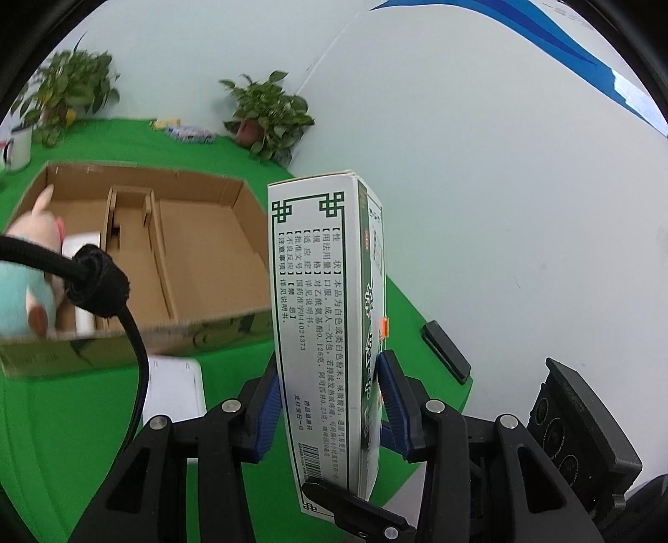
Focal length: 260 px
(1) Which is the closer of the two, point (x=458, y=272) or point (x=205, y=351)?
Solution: point (x=205, y=351)
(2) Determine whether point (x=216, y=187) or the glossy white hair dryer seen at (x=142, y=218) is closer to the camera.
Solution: not in frame
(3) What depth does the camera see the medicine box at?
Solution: about 8.9 cm
